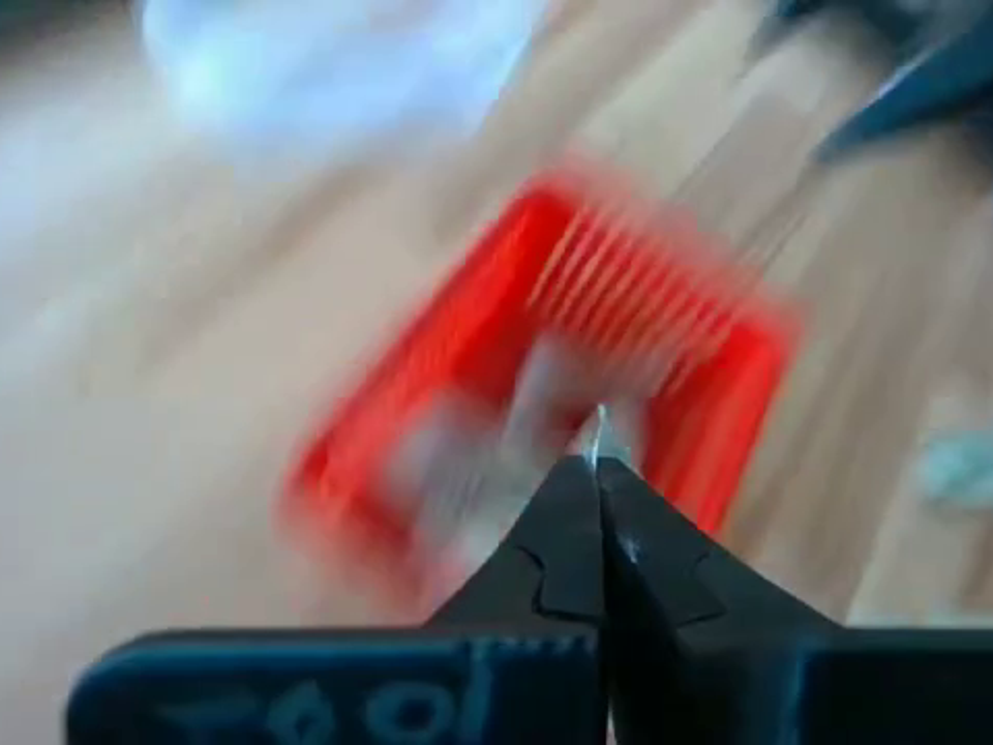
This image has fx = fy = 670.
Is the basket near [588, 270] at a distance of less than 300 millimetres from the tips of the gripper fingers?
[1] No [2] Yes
[2]
